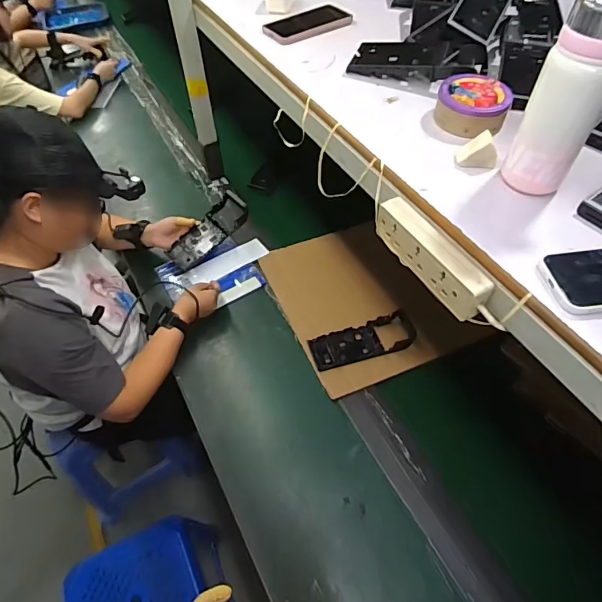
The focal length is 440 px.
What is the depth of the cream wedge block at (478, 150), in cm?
55.5
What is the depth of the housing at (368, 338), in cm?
91.7
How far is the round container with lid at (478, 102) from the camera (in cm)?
60.5
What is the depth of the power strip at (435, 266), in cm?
51.7
